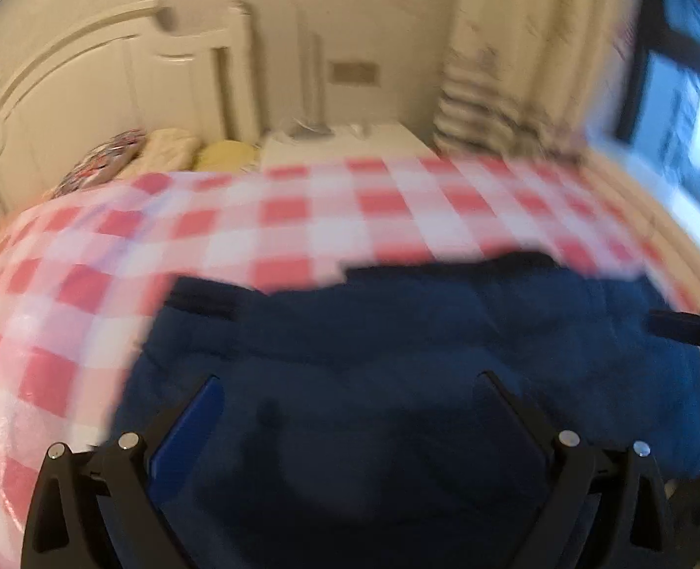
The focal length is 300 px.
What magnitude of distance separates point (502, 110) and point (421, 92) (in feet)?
1.242

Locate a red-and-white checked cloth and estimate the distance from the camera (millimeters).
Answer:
[300,212], 326 millimeters

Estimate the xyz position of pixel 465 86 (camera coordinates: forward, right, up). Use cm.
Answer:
(68.7, 32.5, 56.4)

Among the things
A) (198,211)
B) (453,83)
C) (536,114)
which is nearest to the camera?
(198,211)

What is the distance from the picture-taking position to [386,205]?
1.114ft

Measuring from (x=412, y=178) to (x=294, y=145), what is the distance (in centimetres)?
59.3

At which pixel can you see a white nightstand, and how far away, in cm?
(350, 144), 82.9 cm

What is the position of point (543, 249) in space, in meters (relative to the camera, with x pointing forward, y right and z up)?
(0.292, 0.218, 0.040)

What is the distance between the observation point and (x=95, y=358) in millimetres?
186

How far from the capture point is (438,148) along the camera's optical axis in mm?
849

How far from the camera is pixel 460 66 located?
2.176 ft

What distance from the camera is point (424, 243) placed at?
293 mm

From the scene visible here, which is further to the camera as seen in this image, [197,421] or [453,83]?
[453,83]

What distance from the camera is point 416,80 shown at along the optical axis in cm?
89.6

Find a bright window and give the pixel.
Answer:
(694,114)

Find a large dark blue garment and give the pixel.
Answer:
(399, 361)

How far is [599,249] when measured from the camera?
11.70 inches

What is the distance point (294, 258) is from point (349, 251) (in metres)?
0.051

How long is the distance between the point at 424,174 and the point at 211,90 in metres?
0.805

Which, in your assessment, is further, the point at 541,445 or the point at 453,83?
the point at 453,83

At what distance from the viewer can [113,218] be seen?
28.4cm

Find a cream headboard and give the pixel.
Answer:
(103, 66)
